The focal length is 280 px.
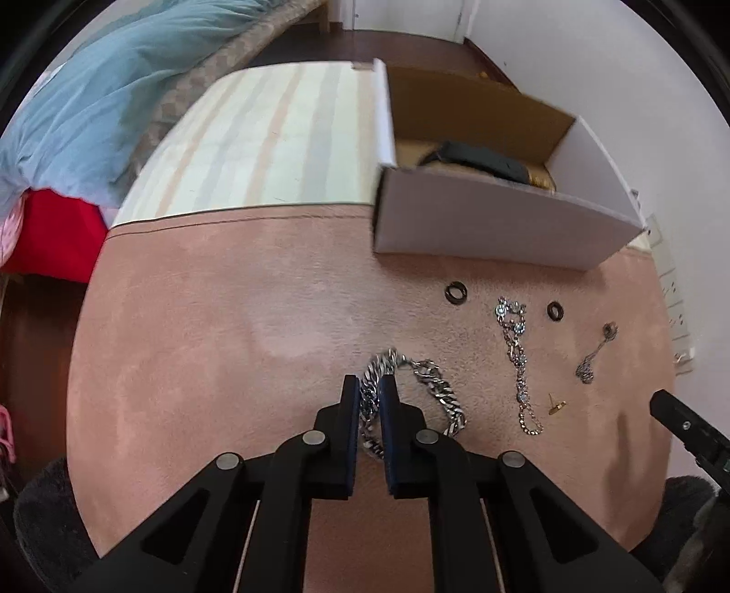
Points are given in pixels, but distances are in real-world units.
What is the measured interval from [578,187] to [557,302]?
107 mm

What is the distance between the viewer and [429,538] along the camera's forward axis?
0.368ft

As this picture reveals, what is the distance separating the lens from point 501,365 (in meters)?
0.146

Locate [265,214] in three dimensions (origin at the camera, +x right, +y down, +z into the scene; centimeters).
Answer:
(-6.7, -6.3, 16.9)

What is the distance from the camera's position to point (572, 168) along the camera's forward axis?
168mm

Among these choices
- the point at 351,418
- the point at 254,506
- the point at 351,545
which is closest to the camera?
the point at 254,506

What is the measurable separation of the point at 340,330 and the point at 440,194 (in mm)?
85

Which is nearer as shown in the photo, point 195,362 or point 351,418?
point 351,418

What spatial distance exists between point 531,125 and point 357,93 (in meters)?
0.171

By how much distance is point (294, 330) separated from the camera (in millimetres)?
146

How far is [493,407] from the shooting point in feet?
0.455

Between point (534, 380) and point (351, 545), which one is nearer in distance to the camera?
point (351, 545)

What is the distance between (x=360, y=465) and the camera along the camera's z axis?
0.125 m

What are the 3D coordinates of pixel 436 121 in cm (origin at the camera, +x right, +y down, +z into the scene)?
(5.5, -14.8, 17.9)

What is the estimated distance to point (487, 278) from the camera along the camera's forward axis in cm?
16.3

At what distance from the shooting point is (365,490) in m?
0.121

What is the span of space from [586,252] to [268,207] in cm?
22.3
